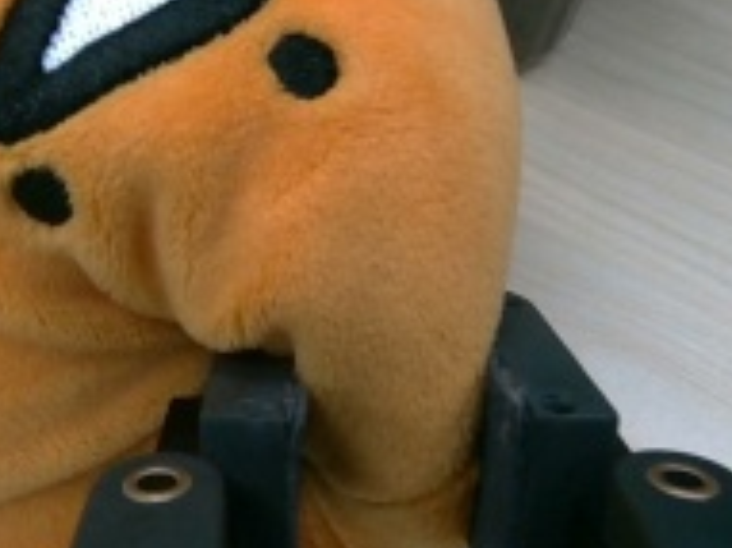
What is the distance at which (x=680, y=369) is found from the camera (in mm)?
215

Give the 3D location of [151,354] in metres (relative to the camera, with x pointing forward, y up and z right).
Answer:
(0.090, -0.009, -0.024)

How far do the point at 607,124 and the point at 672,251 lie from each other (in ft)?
0.154

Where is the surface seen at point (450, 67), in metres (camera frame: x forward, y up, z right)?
(0.081, 0.020, 0.008)

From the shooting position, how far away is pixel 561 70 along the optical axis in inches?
10.66

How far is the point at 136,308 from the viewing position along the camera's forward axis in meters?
0.084

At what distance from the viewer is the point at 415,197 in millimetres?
79

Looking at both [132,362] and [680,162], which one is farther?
[680,162]

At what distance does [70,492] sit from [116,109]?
4.7 cm

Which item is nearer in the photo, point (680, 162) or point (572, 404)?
point (572, 404)

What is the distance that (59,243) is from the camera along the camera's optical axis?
3.11 inches

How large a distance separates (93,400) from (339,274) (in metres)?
0.033

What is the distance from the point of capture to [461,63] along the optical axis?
3.22 inches

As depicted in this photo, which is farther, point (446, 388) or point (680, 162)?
point (680, 162)

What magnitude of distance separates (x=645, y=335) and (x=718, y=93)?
0.096 metres

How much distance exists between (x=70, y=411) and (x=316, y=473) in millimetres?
28

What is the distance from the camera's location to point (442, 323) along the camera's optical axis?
84mm

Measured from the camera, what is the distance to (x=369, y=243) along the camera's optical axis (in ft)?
0.259

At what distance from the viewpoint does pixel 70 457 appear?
0.091 metres

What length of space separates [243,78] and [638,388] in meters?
0.162

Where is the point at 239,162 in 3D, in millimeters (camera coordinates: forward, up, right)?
(77, 10, -12)
